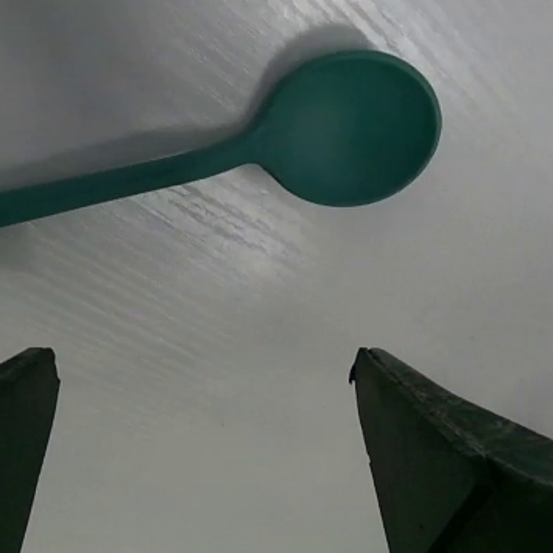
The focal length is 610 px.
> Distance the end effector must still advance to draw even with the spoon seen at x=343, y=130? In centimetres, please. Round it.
5 centimetres
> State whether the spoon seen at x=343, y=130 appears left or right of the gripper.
right
